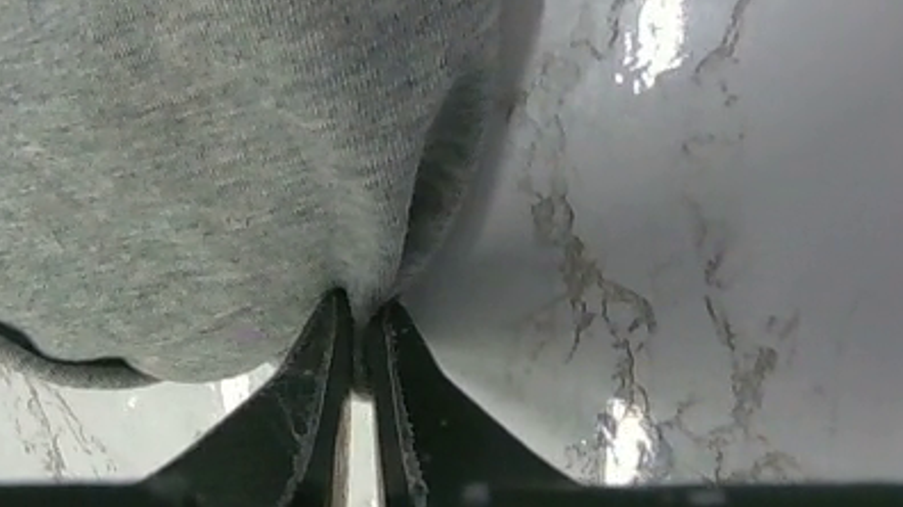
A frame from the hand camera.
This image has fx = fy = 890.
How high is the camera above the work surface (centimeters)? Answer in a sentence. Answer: It's 10.2 cm up.
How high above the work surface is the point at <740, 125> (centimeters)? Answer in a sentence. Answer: Its height is 0.0 cm.
